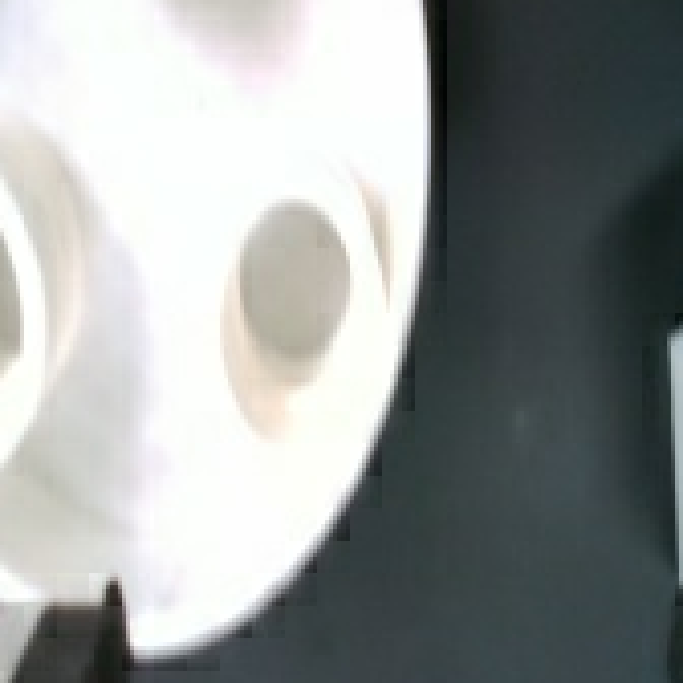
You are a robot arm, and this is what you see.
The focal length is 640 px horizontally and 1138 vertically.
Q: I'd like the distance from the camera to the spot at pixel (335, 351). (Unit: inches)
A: approximately 5.2 in
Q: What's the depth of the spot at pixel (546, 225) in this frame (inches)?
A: approximately 5.6 in
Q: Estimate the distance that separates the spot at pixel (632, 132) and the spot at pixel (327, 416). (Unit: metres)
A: approximately 0.077 m
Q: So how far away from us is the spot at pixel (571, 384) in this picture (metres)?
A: approximately 0.148 m
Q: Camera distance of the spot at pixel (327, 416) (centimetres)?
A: approximately 12.1 cm
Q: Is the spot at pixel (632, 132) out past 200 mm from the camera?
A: no
